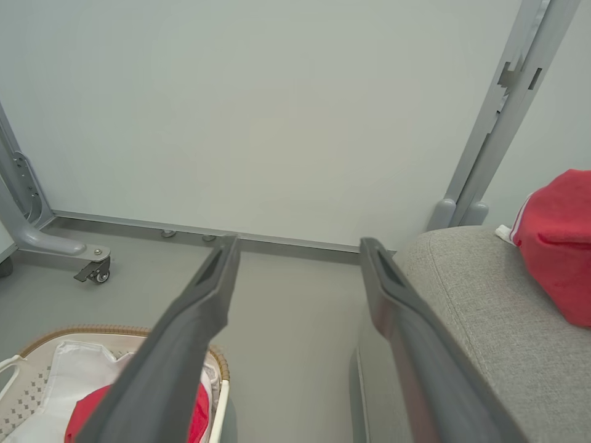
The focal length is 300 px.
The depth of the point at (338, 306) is 67.7cm.
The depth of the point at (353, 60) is 50.3cm.
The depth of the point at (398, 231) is 69.8cm.
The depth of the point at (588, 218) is 22.1cm.
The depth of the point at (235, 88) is 54.3cm.
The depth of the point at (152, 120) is 59.1cm.
